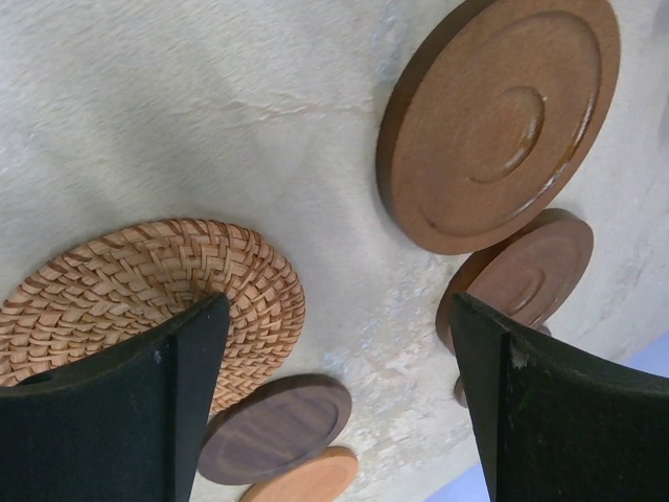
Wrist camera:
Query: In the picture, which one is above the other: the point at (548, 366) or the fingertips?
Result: The fingertips
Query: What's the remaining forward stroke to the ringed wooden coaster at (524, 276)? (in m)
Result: 0.059 m
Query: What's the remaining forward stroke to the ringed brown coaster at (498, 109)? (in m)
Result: 0.058 m
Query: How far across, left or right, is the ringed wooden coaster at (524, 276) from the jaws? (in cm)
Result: 10.8 cm to the right
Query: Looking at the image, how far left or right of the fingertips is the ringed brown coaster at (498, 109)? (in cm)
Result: 6.0 cm to the right
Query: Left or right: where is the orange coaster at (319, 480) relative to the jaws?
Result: Left
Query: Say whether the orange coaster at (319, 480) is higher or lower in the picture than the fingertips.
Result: Lower
